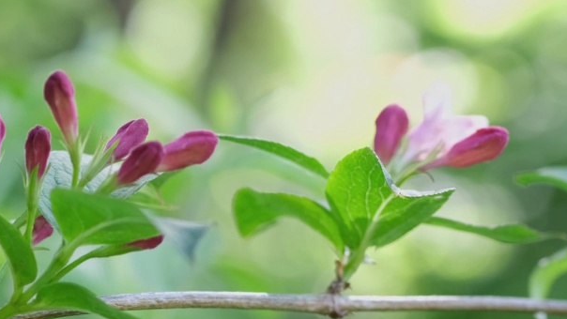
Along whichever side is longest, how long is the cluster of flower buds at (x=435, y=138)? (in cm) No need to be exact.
3 cm

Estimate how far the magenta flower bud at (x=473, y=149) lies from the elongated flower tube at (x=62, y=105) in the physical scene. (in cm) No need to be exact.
9 cm

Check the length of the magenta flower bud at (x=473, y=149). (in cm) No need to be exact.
2 cm

